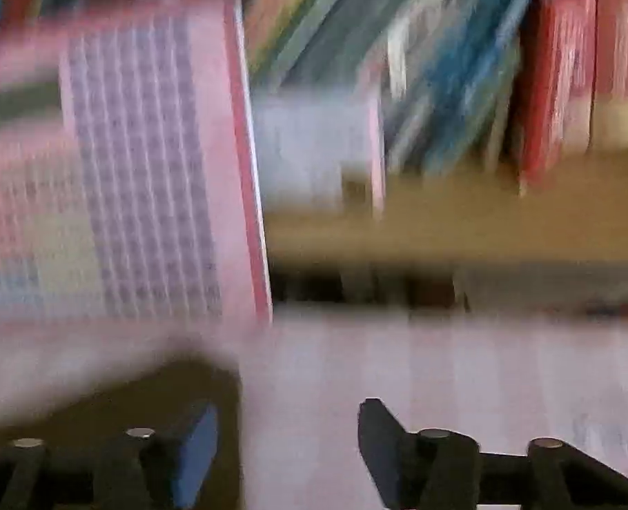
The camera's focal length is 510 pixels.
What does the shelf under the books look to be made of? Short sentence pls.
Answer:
It looks like wood.
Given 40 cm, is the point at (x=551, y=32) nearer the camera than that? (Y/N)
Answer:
Y
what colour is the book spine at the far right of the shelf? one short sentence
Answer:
It's red, with a pale section lower down.
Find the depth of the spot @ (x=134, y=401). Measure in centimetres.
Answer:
28.9 cm
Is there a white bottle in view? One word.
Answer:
No
